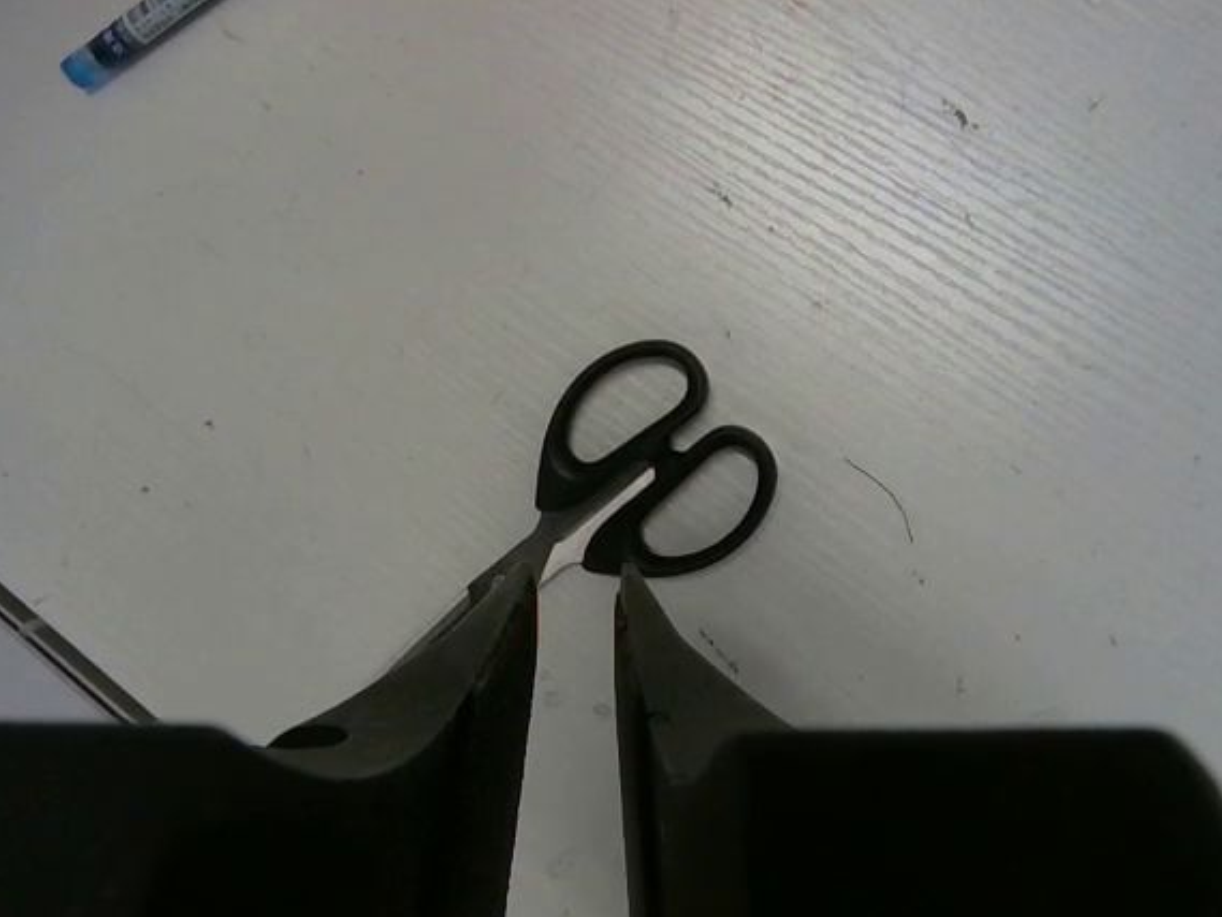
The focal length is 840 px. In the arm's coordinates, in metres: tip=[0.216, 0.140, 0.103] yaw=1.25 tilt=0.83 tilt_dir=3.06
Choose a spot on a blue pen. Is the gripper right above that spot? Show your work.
Blue pen: at (125, 31)
Spot straight below the gripper: (670, 522)
Offset right in the image ≈ -0.171 m
Offset up in the image ≈ 0.148 m
Image right, in the arm's axes = (cos(yaw), sin(yaw)) = (cos(1.25), sin(1.25)) = (0.315, 0.949)
Image up, in the arm's axes = (-sin(yaw), cos(yaw)) = (-0.949, 0.315)
Move = offset right * image right + offset up * image up = -0.171 * (0.315, 0.949) + 0.148 * (-0.949, 0.315) = (-0.194, -0.116) m
New position = tip + move = (0.216, 0.140) + (-0.194, -0.116) = (0.022, 0.024) m
Length of the move = sqrt((-0.194)^2 + (-0.116)^2) = 0.226 m
Lined up (within 0.02 m)? 0.226 >= 0.02, so no
